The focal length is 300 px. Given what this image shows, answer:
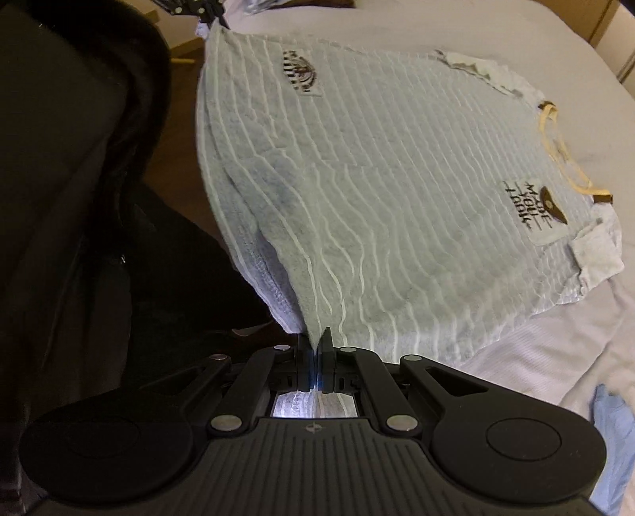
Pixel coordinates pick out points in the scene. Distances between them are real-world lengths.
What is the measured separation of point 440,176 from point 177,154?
1.31m

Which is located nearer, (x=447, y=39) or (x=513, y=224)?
(x=513, y=224)

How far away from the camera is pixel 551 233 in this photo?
27.3cm

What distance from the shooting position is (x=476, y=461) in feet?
0.14

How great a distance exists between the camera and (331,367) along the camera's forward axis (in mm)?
104

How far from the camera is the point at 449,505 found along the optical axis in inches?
1.31

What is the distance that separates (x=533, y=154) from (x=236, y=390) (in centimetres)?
48.0

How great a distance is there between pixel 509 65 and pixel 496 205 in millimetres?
448

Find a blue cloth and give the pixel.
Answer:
(611,429)

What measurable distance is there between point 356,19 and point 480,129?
0.36 metres

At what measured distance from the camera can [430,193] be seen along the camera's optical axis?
0.27m

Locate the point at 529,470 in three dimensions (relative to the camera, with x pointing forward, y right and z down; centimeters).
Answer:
(3.6, 4.0, 3.8)

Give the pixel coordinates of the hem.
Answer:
(254, 254)

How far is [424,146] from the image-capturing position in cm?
29.8

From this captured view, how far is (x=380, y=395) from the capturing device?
0.224 feet

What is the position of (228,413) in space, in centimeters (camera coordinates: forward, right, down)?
(6.0, -2.1, 3.2)

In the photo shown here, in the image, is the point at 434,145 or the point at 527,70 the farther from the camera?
the point at 527,70

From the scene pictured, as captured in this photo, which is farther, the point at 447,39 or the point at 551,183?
the point at 447,39

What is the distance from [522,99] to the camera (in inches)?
15.19
